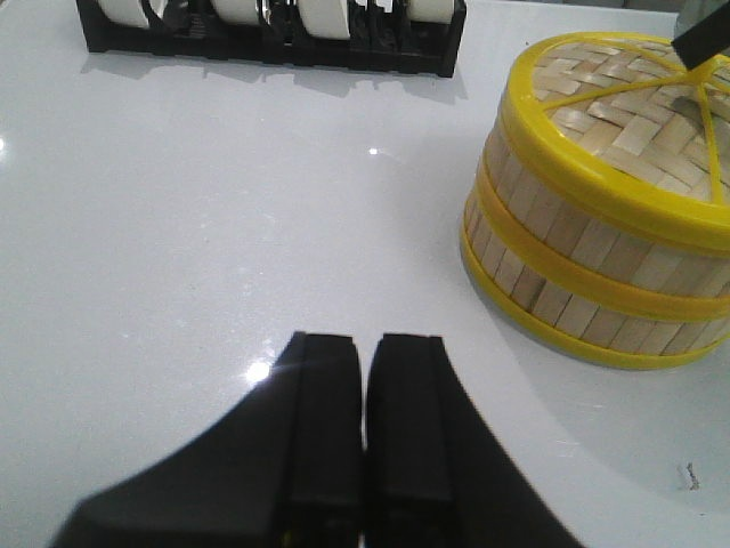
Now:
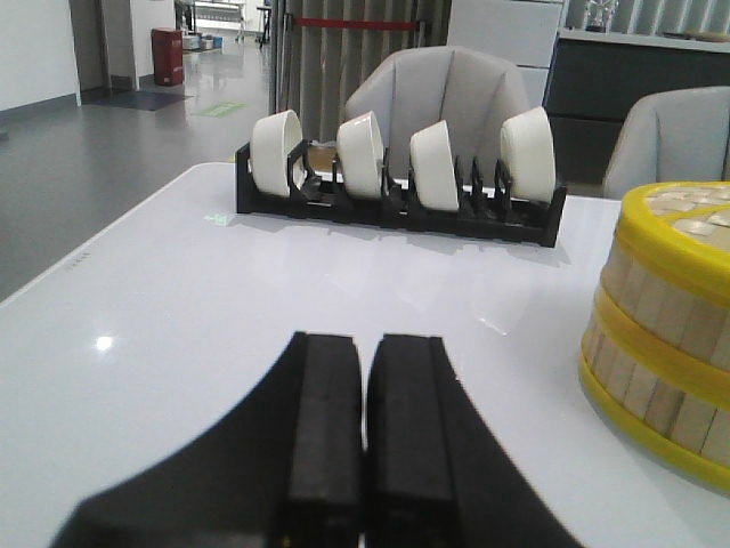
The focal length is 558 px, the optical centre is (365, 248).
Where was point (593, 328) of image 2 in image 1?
[474, 203]
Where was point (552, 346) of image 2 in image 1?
[438, 210]
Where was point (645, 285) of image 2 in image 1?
[520, 179]
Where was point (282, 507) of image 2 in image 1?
on the gripper
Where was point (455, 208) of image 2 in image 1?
[346, 36]
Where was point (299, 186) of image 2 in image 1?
[160, 12]
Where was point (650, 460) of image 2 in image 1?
[513, 329]
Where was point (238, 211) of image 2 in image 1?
[91, 50]
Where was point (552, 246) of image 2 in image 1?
[450, 75]
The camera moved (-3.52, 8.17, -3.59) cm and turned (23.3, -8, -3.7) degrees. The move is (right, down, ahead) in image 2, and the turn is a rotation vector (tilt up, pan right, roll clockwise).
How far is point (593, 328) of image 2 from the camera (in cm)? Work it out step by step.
Match in image 1: (474, 203)
Lens distortion: small
Corrected for the turn = (474, 203) rotated by (-23.3, 8, 3.7) degrees = (563, 451)
Disparity in y = 451 - 328 = 123 px
Pixels from centre = 451 - 248 = 203 px
Depth = (focal length * move down - pixels from centre * move ahead) / disparity = (558 * 8.17 - 203 * (-3.59)) / 123 = (4558.86 - (-728.77)) / 123 = 5287.63 / 123 = 43.0 cm
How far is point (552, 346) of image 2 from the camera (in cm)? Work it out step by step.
Match in image 1: (438, 210)
Lens distortion: small
Corrected for the turn = (438, 210) rotated by (-23.3, 8, 3.7) degrees = (522, 455)
Disparity in y = 455 - 346 = 109 px
Pixels from centre = 455 - 248 = 207 px
Depth = (focal length * move down - pixels from centre * move ahead) / disparity = (558 * 8.17 - 207 * (-3.59)) / 109 = (4558.86 - (-743.13)) / 109 = 5301.99 / 109 = 48.6 cm
